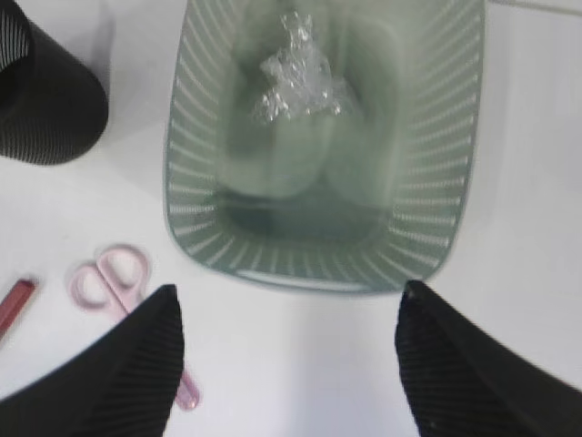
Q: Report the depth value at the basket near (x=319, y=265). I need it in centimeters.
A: It's about 26.2 centimeters away.
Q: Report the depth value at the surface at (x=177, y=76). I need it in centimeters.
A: It's about 23.0 centimeters away.
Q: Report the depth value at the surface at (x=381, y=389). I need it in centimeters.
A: It's about 31.1 centimeters away.
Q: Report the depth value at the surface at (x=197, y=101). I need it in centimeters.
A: It's about 26.5 centimeters away.
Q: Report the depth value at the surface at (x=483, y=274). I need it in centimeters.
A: It's about 31.8 centimeters away.
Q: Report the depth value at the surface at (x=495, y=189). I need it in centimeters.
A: It's about 32.2 centimeters away.
